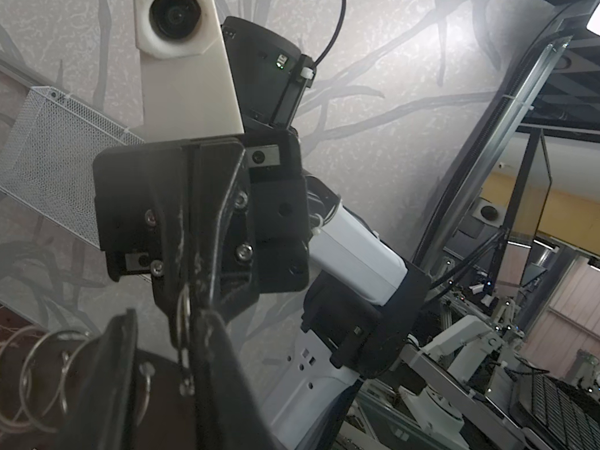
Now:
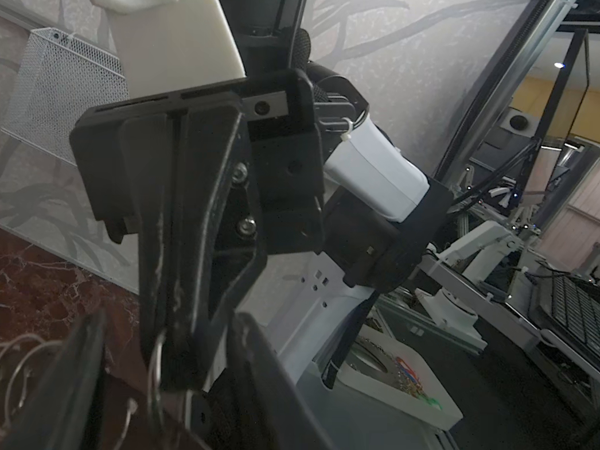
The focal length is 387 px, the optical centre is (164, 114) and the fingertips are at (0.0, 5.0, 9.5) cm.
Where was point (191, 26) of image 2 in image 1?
[206, 79]
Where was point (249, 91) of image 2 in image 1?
[248, 142]
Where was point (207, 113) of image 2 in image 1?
[217, 147]
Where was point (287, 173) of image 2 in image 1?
[278, 214]
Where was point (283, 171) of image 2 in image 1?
[275, 213]
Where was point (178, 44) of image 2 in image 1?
[193, 94]
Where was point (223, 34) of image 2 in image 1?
[230, 93]
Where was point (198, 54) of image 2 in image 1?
[208, 107]
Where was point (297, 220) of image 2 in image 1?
[286, 258]
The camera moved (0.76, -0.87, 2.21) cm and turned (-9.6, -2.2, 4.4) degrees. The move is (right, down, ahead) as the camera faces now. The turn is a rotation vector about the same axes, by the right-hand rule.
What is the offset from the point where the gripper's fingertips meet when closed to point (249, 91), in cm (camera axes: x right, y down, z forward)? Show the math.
Same point in image 1: (248, 142)
Lens distortion: small, but non-square pixels can throw off triangulation
Depth ~ 15.8 cm
Right of the camera = (x - centre x) * depth / focal length = (249 - 164) * 15.8 / 387 = 3.5 cm
Down from the camera = (y - centre y) * depth / focal length = (91 - 114) * 15.8 / 387 = -0.9 cm
From the fingertips = (right, down, depth) - fingertips = (3.5, -0.9, 15.8) - (0.0, 5.0, 9.5) = (3.5, -5.9, 6.3) cm
Between the fingers? no
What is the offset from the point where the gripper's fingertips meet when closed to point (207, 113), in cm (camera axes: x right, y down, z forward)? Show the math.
Same point in image 1: (217, 147)
Lens distortion: small, but non-square pixels can throw off triangulation
Depth ~ 13.7 cm
Right of the camera = (x - centre x) * depth / focal length = (207 - 164) * 13.7 / 387 = 1.5 cm
Down from the camera = (y - centre y) * depth / focal length = (113 - 114) * 13.7 / 387 = 0.0 cm
From the fingertips = (right, down, depth) - fingertips = (1.5, 0.0, 13.7) - (0.0, 5.0, 9.5) = (1.5, -5.0, 4.2) cm
Between the fingers? no
